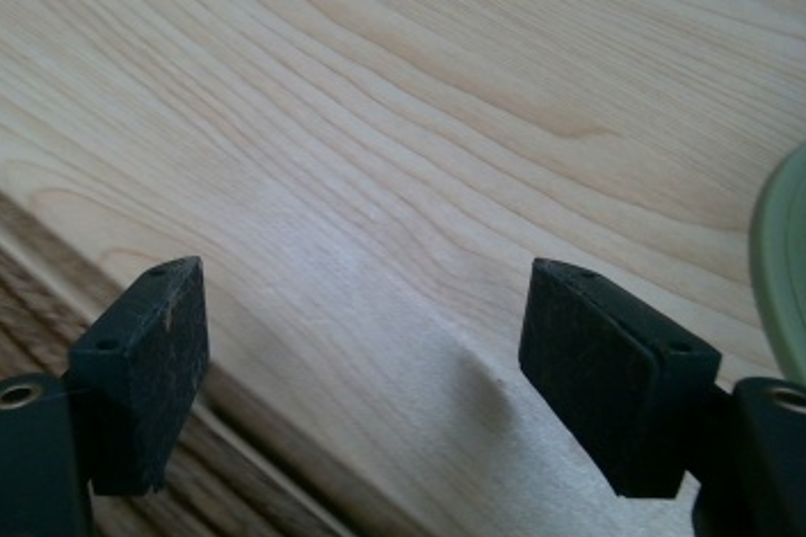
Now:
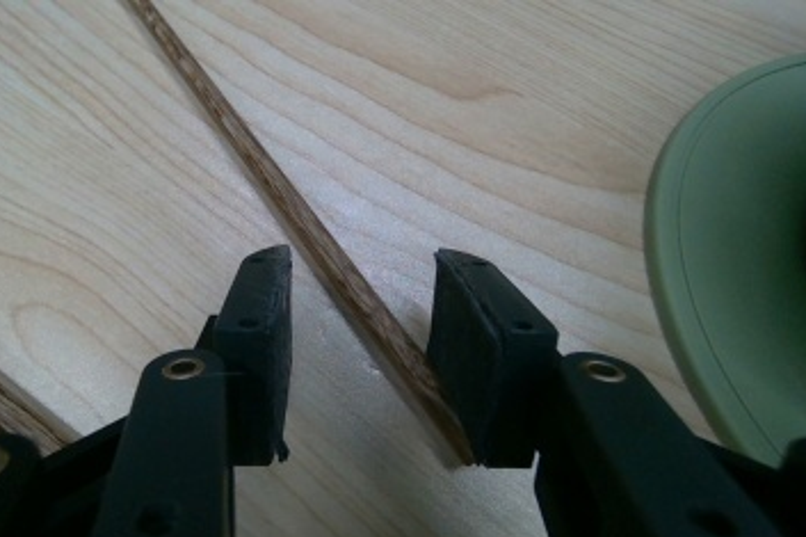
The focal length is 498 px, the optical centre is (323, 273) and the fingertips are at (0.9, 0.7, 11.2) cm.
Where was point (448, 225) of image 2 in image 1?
[561, 251]
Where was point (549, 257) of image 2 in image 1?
[659, 286]
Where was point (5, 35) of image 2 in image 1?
[137, 57]
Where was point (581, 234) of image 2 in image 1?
[688, 267]
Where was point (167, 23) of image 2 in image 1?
[285, 54]
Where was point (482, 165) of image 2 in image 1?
[589, 198]
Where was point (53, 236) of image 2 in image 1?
[189, 242]
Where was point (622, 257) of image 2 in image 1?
[730, 290]
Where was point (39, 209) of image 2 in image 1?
[175, 215]
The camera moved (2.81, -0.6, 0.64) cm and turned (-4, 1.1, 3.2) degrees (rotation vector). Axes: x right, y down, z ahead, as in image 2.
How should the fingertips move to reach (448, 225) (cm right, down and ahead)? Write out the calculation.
Match in image 1: (561, 251)
Lens distortion: small
With the camera's turn undone = (561, 251) rotated by (4, -1.1, -3.2) degrees = (548, 203)
Parallax in x = 548 - 448 = 100 px
Pixels from centre = 548 - 323 = 225 px
Depth = (focal length * move right - pixels from centre * move ahead) / parallax = (498 * 2.81 - 225 * 0.64) / 100 = (1399.38 - 144) / 100 = 1255.38 / 100 = 12.6 cm
Right of the camera = (x - centre x) * depth / focal length = (448 - 323) * 12.6 / 498 = 3.2 cm
Down from the camera = (y - centre y) * depth / focal length = (225 - 273) * 12.6 / 498 = -1.2 cm
From the fingertips = (right, down, depth) - fingertips = (3.2, -1.2, 12.6) - (0.9, 0.7, 11.2) = (2.3, -1.9, 1.4) cm
Is that point where the fingertips would close? no
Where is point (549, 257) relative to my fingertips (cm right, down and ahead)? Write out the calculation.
Match in image 1: (659, 286)
Lens distortion: small
With the camera's turn undone = (659, 286) rotated by (4, -1.1, -3.2) degrees = (645, 233)
Parallax in x = 645 - 549 = 96 px
Pixels from centre = 645 - 323 = 322 px
Depth = (focal length * move right - pixels from centre * move ahead) / parallax = (498 * 2.81 - 322 * 0.64) / 96 = (1399.38 - 206.08) / 96 = 1193.3 / 96 = 12.4 cm
Right of the camera = (x - centre x) * depth / focal length = (549 - 323) * 12.4 / 498 = 5.6 cm
Down from the camera = (y - centre y) * depth / focal length = (257 - 273) * 12.4 / 498 = -0.4 cm
From the fingertips = (right, down, depth) - fingertips = (5.6, -0.4, 12.4) - (0.9, 0.7, 11.2) = (4.7, -1.1, 1.2) cm
Is that point where the fingertips would close? maybe
